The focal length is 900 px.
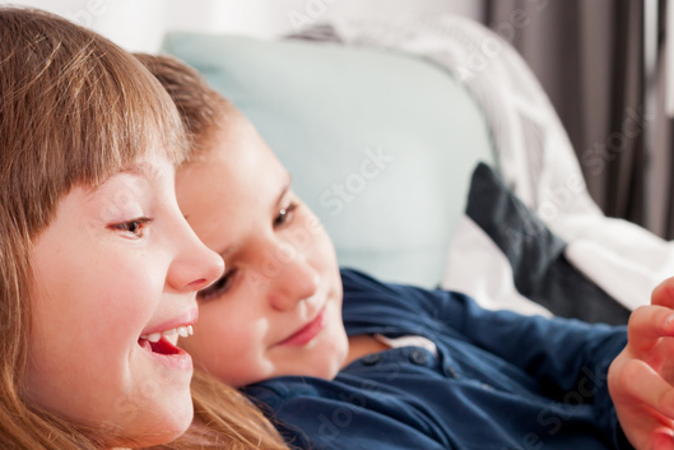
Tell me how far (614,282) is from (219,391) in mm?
623

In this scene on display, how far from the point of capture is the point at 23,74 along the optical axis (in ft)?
1.88

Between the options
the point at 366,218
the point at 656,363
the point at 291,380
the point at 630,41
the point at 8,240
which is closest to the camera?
the point at 8,240

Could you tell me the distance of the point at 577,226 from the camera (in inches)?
54.2

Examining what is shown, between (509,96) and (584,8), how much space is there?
0.83 m

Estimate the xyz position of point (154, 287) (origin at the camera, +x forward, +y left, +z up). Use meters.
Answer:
(0.57, 0.11, -0.04)

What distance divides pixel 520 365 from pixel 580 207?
0.57 metres

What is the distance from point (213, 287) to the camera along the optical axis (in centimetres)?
81

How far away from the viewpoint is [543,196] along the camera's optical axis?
1.46 metres

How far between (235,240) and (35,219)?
28 centimetres

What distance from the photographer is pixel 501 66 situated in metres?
1.52

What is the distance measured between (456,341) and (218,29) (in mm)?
778

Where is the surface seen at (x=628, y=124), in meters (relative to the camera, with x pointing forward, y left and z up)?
(1.94, -0.65, 0.22)

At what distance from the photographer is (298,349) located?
848 mm

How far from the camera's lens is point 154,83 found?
661 mm

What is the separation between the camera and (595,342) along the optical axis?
91cm

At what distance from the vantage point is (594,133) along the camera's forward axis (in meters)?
2.22

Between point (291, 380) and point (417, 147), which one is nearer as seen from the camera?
point (291, 380)

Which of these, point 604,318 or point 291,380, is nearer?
point 291,380

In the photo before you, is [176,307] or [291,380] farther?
[291,380]

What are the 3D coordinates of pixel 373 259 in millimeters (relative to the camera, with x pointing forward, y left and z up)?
(1113, -46, -42)

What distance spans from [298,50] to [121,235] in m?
0.65

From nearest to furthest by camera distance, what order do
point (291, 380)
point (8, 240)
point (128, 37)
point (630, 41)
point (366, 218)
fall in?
point (8, 240) < point (291, 380) < point (366, 218) < point (128, 37) < point (630, 41)
